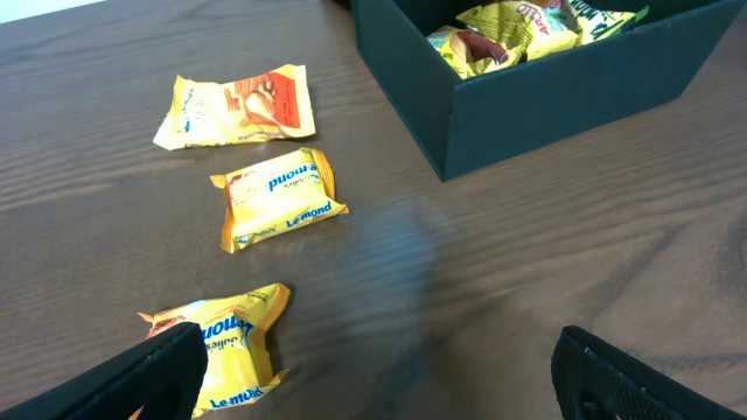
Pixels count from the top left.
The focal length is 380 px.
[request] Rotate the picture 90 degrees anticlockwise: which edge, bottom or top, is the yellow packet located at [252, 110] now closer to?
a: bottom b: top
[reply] a
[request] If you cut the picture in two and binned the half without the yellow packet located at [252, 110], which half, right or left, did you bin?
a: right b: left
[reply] a
